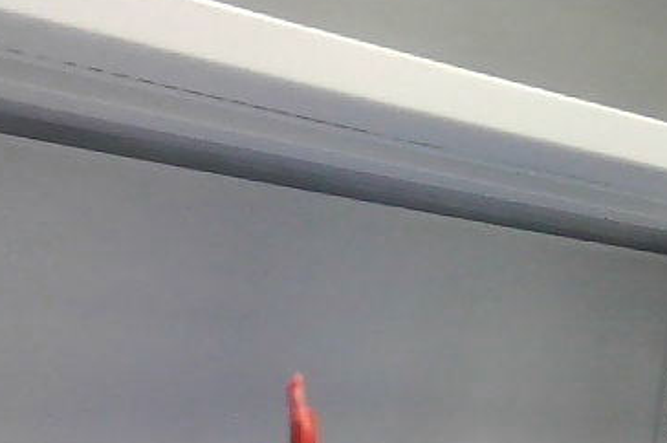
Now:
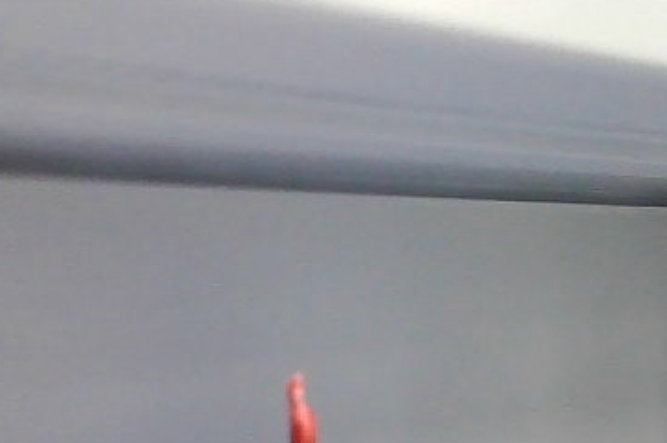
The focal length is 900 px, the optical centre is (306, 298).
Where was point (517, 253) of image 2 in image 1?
[516, 278]
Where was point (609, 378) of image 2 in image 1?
[592, 401]
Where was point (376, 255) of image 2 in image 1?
[386, 263]
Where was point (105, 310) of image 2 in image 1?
[150, 277]
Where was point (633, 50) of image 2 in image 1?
[473, 116]
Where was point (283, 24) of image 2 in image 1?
[232, 78]
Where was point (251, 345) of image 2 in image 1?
[268, 323]
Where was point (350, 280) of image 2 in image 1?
[361, 282]
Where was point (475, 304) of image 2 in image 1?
[471, 317]
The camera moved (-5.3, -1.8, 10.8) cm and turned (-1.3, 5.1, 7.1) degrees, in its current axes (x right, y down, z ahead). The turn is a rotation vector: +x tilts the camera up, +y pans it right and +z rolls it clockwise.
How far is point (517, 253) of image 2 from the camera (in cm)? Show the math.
In image 1: (516, 278)
Lens distortion: small
With the camera's turn undone = (516, 278) rotated by (1.3, -5.1, -7.1) degrees = (428, 238)
Parallax in x = 428 - 517 = -89 px
Pixels from centre = 428 - 306 = 122 px
Depth = (focal length * move right - pixels from centre * move ahead) / parallax = (900 * (-5.3) - 122 * 10.8) / (-89) = (-4770 - 1317.6) / (-89) = -6087.6 / (-89) = 68.4 cm
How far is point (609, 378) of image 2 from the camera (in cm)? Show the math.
In image 1: (592, 401)
Lens distortion: small
With the camera's turn undone = (592, 401) rotated by (1.3, -5.1, -7.1) degrees = (515, 348)
Parallax in x = 515 - 609 = -94 px
Pixels from centre = 515 - 306 = 209 px
Depth = (focal length * move right - pixels from centre * move ahead) / parallax = (900 * (-5.3) - 209 * 10.8) / (-94) = (-4770 - 2257.2) / (-94) = -7027.2 / (-94) = 74.8 cm
